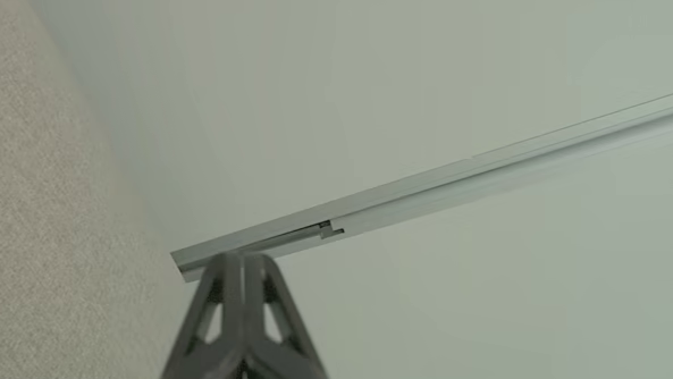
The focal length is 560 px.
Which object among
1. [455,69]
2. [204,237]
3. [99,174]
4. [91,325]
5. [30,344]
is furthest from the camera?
[204,237]

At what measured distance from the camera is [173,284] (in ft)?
1.30

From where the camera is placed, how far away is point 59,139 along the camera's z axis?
0.988 ft

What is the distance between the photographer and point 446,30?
0.67 metres

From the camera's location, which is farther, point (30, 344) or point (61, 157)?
point (61, 157)

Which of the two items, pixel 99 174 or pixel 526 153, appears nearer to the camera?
pixel 99 174

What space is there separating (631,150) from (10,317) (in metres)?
0.75

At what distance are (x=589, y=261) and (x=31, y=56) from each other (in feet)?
2.55

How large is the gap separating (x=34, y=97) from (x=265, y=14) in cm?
39.6

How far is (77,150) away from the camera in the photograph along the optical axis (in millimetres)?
317

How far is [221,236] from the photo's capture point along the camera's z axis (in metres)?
0.79

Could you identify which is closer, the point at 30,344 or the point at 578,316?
the point at 30,344

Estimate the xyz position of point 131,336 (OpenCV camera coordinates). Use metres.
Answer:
(-0.118, 0.085, 0.309)

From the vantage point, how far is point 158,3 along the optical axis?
0.63 m

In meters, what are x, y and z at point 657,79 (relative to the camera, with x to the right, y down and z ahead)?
(0.370, -0.127, 0.706)

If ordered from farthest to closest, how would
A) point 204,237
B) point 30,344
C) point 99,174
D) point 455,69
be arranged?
point 204,237, point 455,69, point 99,174, point 30,344

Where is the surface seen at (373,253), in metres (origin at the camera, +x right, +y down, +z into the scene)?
(0.051, 0.094, 0.827)

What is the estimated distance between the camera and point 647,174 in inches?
30.51

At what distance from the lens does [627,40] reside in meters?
0.68

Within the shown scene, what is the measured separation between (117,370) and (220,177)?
48.0 cm

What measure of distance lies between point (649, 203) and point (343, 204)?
0.40 m

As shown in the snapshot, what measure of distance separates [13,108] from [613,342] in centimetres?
91.6

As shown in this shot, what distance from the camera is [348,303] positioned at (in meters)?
0.87
